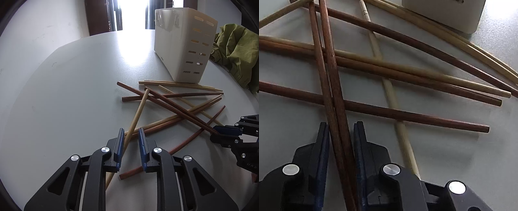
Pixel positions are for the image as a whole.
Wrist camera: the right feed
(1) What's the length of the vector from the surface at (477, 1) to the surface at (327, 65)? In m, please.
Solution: 0.122 m.
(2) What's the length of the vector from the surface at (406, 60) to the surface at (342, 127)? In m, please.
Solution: 0.070 m.
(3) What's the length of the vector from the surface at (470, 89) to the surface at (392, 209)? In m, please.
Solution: 0.101 m.
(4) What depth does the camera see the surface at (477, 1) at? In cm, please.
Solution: 13.0 cm.
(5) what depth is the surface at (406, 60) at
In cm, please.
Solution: 15.7 cm.
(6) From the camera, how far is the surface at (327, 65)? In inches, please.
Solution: 5.9 in.
